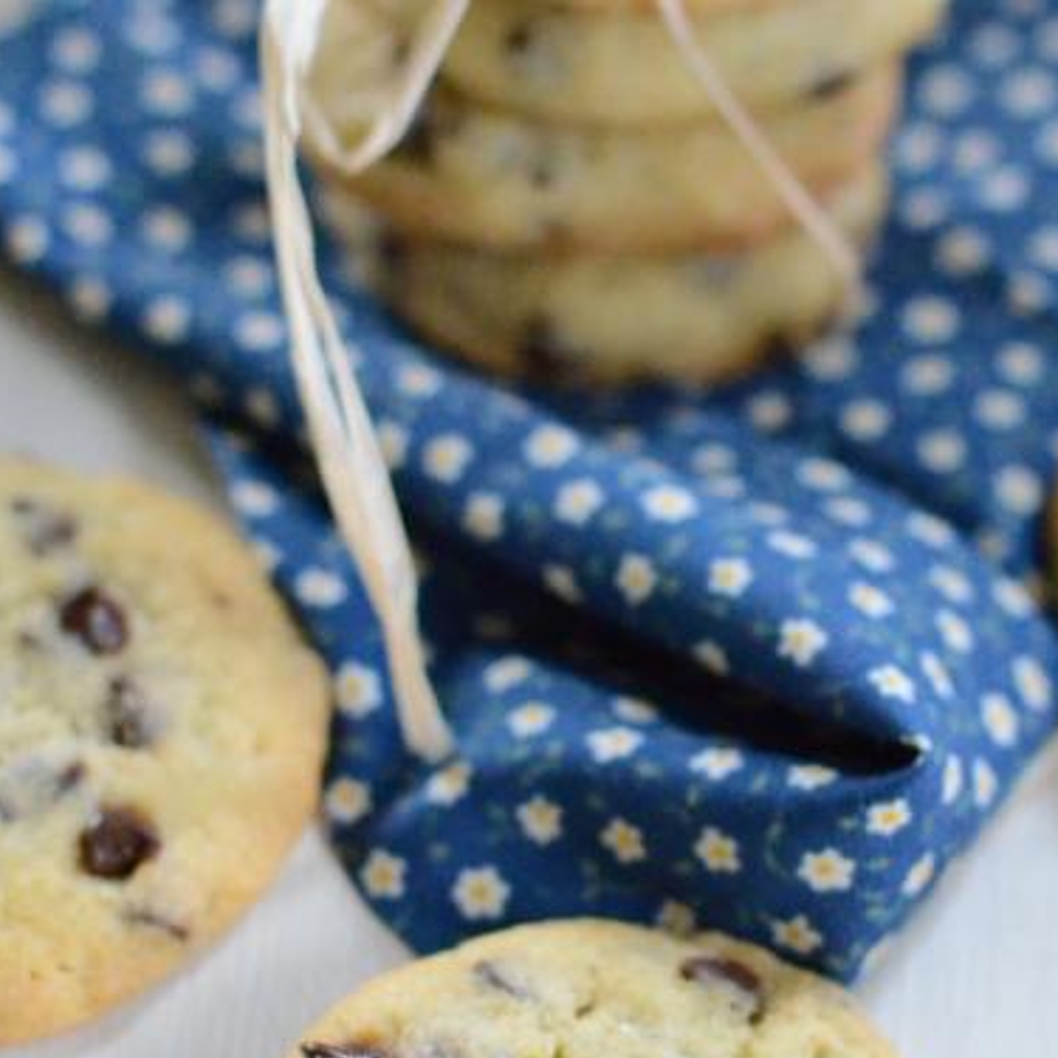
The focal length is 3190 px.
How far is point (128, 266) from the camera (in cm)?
42.2
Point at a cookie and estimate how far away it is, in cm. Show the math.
Pixel: (616, 173)
Edges: (345, 190), (876, 150)
Size in the image = sqrt((876 - 345)^2 + (190 - 150)^2) = 533 px
Actual size ≈ 6.7 cm
Distance = focal length * actual size / size in the image = 3190 * 6.7 / 533 = 40.1 cm
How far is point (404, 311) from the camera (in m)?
0.427
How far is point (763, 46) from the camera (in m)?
0.394
